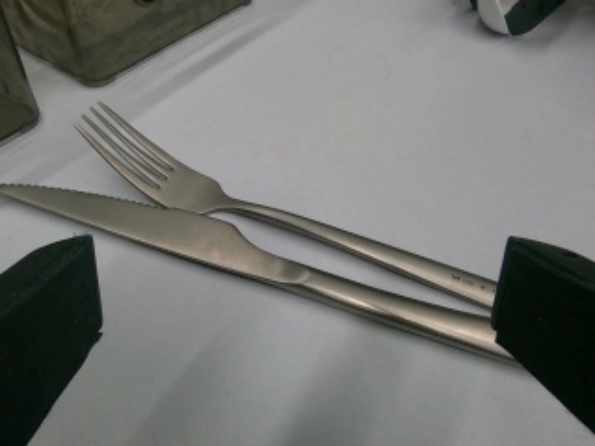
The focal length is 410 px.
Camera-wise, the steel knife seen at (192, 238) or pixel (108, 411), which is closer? Out of the steel knife seen at (192, 238) and pixel (108, 411), closest to the camera is pixel (108, 411).
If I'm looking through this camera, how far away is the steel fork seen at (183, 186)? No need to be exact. The steel fork seen at (183, 186) lies at roughly 17 centimeters from the camera.
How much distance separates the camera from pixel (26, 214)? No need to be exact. Seen from the camera, pixel (26, 214) lies at a depth of 15 centimeters.
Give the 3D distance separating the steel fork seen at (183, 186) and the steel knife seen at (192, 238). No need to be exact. The distance separating the steel fork seen at (183, 186) and the steel knife seen at (192, 238) is roughly 3 centimeters.
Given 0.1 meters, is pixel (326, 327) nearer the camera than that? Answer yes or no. no
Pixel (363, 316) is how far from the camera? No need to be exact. Pixel (363, 316) sits 15 centimeters from the camera.
